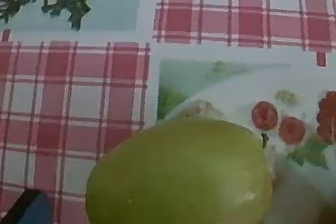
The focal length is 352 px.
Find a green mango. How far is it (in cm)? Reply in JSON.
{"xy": [179, 192], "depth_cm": 8.0}
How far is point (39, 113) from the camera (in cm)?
12.1
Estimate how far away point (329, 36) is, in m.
0.127
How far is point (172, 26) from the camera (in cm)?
12.8
